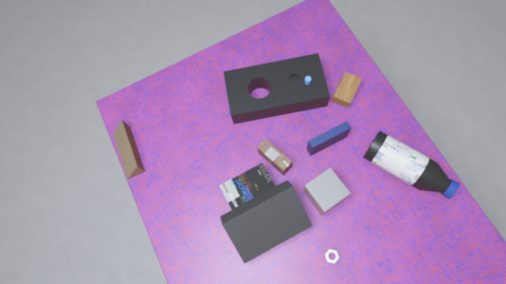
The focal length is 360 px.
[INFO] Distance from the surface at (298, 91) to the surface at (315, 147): 11 cm
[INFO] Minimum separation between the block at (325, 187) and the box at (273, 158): 4 cm
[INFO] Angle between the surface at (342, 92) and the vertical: 90°
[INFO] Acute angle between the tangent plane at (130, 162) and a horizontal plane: 47°
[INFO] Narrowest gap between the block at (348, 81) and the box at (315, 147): 5 cm
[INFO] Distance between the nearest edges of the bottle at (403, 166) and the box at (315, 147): 4 cm
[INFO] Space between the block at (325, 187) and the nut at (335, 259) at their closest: 6 cm
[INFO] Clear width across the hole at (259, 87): 4 cm
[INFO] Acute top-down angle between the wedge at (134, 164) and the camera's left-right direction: 67°
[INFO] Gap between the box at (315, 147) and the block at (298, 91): 6 cm
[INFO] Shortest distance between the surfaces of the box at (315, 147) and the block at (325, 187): 4 cm
